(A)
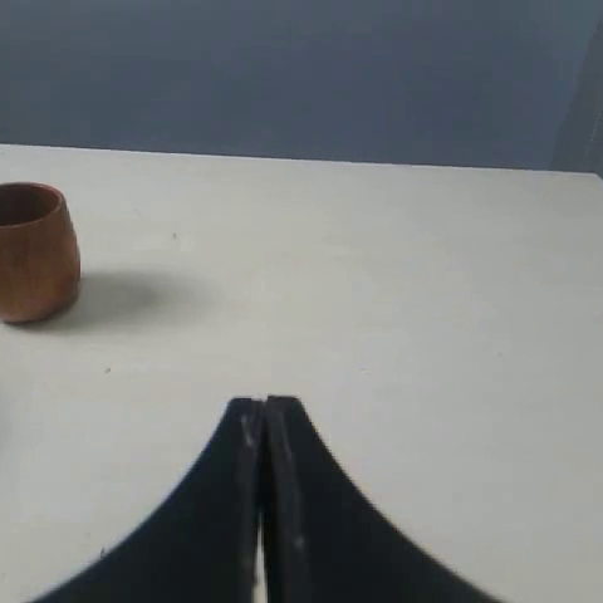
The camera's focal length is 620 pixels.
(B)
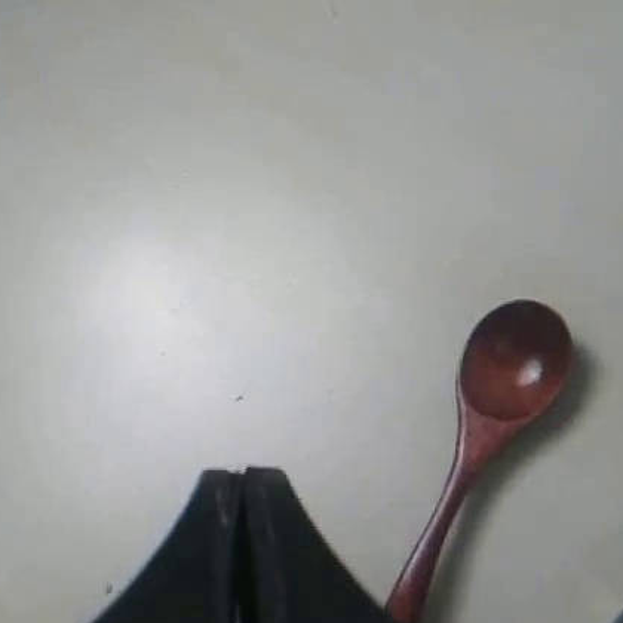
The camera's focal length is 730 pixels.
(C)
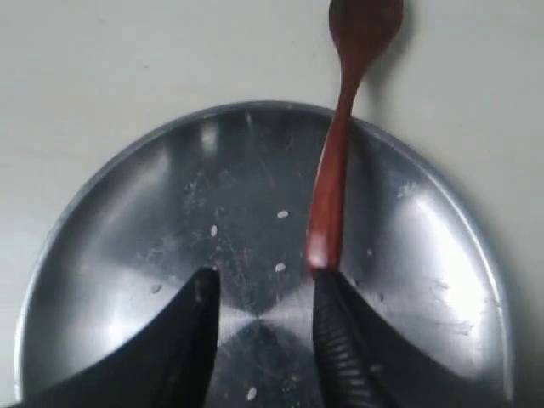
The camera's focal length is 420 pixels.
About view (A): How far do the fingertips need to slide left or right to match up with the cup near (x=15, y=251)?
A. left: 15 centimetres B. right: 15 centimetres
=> A
